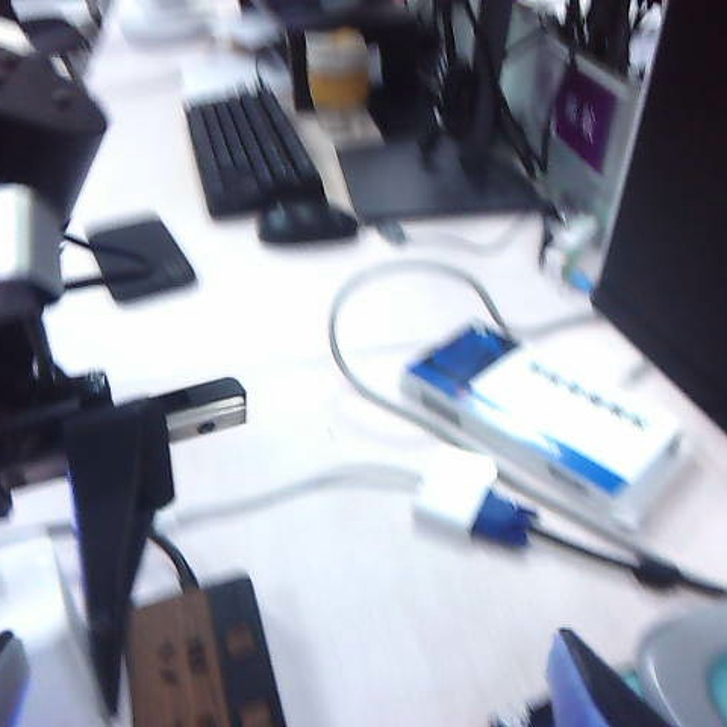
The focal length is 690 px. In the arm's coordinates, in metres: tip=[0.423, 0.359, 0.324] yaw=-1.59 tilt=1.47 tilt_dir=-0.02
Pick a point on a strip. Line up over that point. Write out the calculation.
Strip: at (199, 659)
Where the gripper would land: below the image
Gap right in the image ≈ -0.070 m
Gap up in the image ≈ 0.133 m
Image right, in the arm's axes = (cos(yaw), sin(yaw)) = (cos(-1.59), sin(-1.59)) = (-0.019, -1.000)
Image up, in the arm's axes = (-sin(yaw), cos(yaw)) = (1.000, -0.019)
Move = gap right × image right + gap up × image up = -0.070 × (-0.019, -1.000) + 0.133 × (1.000, -0.019) = (0.134, 0.067) m
New position = tip + move = (0.423, 0.359) + (0.134, 0.067) = (0.557, 0.426) m
Distance to move = √(0.134² + 0.067²) = 0.150 m
Lined up before moving (within 0.02 m)? 0.150 ≥ 0.02, so no
